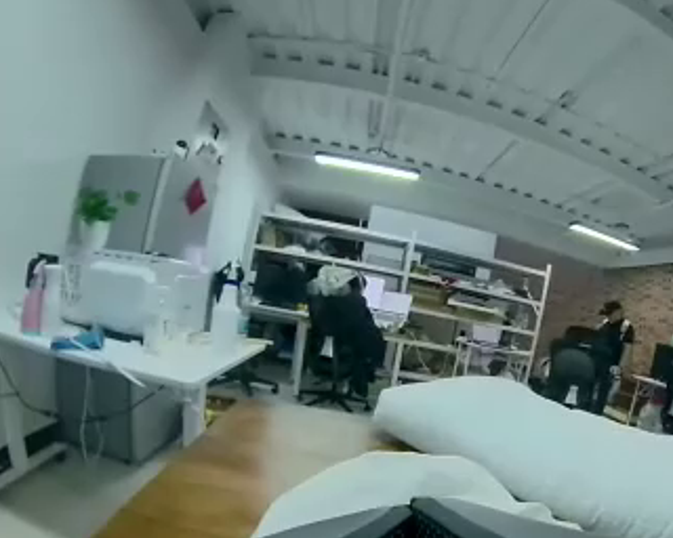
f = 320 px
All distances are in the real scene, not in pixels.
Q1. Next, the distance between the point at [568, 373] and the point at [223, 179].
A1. Approx. 3.27 meters.

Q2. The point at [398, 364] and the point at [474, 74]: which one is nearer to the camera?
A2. The point at [474, 74].

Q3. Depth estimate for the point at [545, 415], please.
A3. Approx. 0.45 meters.

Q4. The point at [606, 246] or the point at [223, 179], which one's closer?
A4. The point at [223, 179].

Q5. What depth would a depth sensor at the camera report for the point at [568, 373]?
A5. Approx. 2.04 meters.

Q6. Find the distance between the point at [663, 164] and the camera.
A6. Approx. 2.07 meters.

